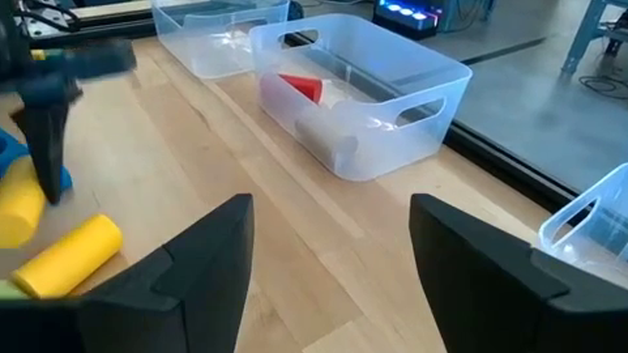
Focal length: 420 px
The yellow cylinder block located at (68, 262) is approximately twenty-nine millimetres in width.
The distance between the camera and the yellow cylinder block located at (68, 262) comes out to two hundred sixty-two millimetres.
